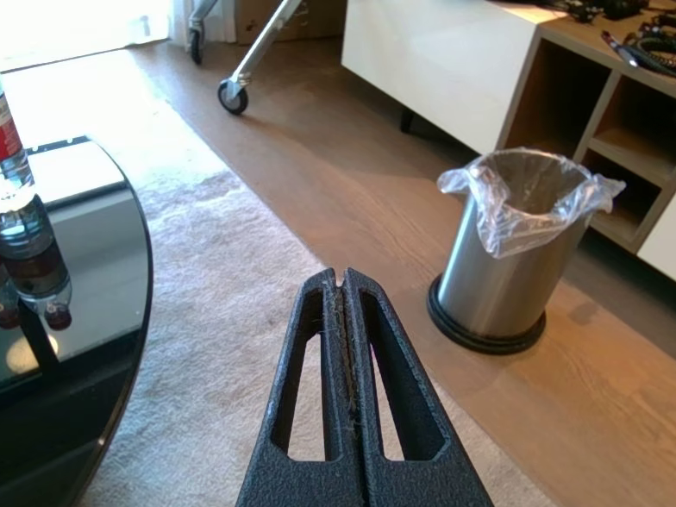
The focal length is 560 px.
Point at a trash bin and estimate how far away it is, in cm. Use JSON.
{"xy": [534, 192], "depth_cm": 99.5}
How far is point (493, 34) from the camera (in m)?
1.172
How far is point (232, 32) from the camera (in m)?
2.042
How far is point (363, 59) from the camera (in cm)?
158.7
